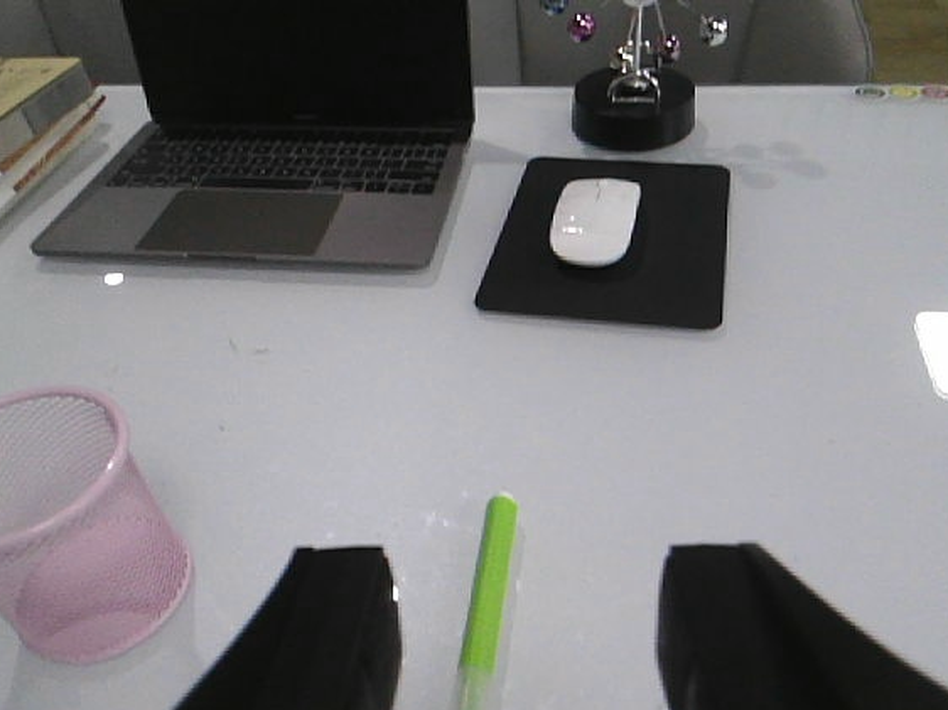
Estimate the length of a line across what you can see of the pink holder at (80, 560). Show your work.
Physical size: about 12.5 cm
Opposite edges: (0, 400), (120, 652)
Apparent size = sqrt((120 - 0)^2 + (652 - 400)^2) = 279 px
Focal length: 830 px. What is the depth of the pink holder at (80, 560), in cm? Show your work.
Distance from the camera = focal length * physical size / apparent size = 830 * 12.5 / 279 = 37.2 cm
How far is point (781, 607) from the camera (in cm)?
9.5
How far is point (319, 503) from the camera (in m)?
0.444
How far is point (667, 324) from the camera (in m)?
0.530
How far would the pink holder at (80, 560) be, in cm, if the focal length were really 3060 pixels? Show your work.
Distance from the camera = focal length * physical size / apparent size = 3060 * 12.5 / 279 = 137.1 cm
